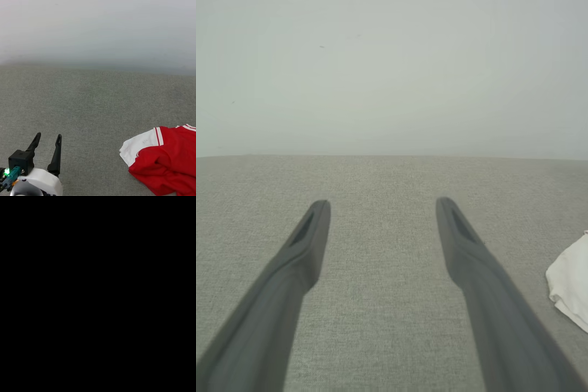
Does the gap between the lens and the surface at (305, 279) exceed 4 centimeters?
yes

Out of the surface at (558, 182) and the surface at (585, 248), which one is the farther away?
the surface at (558, 182)

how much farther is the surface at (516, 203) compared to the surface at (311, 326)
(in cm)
14.1 centimeters

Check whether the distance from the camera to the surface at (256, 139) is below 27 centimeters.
no

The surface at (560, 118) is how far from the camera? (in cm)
63.2 centimeters

